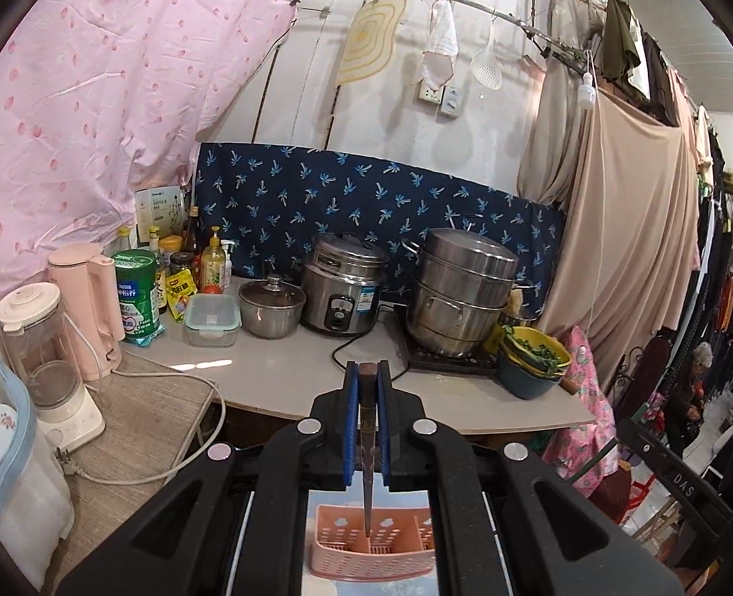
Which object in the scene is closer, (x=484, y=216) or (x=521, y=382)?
(x=521, y=382)

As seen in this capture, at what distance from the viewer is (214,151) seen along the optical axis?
0.86 meters

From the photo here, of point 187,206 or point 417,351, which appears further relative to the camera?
point 187,206

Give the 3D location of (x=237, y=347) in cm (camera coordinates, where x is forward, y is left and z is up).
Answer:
(68.6, 32.6, -12.5)

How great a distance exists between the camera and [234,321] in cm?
67.0

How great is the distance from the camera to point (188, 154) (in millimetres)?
764

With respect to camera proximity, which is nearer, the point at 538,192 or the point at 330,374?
the point at 330,374

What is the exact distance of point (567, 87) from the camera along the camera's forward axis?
30.07 inches

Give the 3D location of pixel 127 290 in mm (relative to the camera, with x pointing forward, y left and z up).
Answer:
(491, 526, 14)

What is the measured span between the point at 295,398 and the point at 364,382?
0.52 meters

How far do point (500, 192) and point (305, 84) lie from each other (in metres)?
0.84

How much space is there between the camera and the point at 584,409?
2.329ft

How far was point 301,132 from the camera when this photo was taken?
95.3 cm

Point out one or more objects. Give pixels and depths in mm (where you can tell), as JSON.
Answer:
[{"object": "blender", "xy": [45, 361]}, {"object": "dark brown chopstick", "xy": [366, 441]}, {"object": "pink perforated utensil basket", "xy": [371, 551]}, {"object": "counter", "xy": [280, 370], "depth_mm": 654}, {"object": "rice cooker", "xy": [342, 283], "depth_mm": 774}, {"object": "steel steamer pot", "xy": [462, 293], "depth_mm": 707}]

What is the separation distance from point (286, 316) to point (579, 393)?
1.00 m

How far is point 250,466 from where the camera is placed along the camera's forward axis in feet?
0.21

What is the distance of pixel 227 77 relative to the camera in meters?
0.70

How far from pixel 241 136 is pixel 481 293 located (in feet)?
3.30
